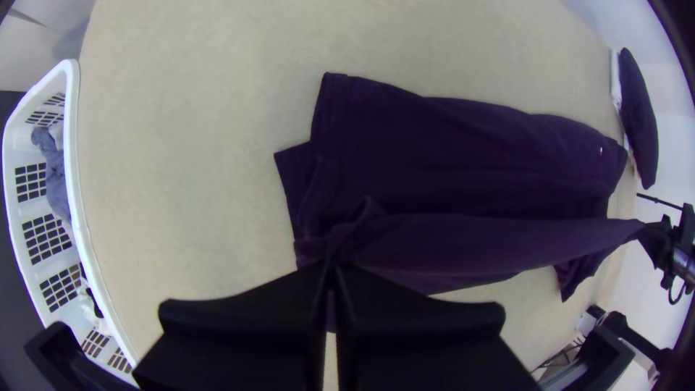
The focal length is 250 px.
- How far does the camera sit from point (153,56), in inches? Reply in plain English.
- The depth of point (153,56) is 6.6 in.
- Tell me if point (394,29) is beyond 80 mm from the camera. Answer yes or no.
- Yes
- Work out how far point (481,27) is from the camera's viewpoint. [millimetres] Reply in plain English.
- Looking through the camera, point (481,27) is about 187 mm away.
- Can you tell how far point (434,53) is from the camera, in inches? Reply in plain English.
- The distance from the camera to point (434,53) is 7.5 in.
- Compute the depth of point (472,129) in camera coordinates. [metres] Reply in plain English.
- Point (472,129) is at a depth of 0.192 m.
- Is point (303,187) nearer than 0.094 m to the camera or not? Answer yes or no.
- No
